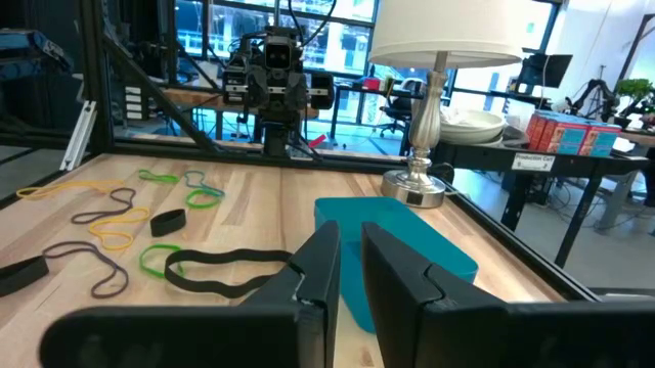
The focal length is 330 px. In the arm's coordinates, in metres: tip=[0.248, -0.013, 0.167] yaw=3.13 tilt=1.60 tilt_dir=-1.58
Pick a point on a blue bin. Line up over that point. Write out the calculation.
Blue bin: at (351, 211)
Spot straight below the gripper: below the picture
Error right in the picture ≈ 0.038 m
Error up in the picture ≈ 0.328 m
Picture right, in the arm's axes = (cos(yaw), sin(yaw)) = (cos(3.13), sin(3.13)) = (-1.000, 0.012)
Picture up, in the arm's axes = (-sin(yaw), cos(yaw)) = (-0.012, -1.000)
Move = error right * picture right + error up * picture up = 0.038 * (-1.000, 0.012) + 0.328 * (-0.012, -1.000) = (-0.042, -0.328) m
Goal = tip + move = (0.248, -0.013) + (-0.042, -0.328) = (0.206, -0.341) m
Distance to move = sqrt((-0.042)^2 + (-0.328)^2) = 0.331 m
Lined up before moving (within 0.02 m)? 0.331 >= 0.02, so no
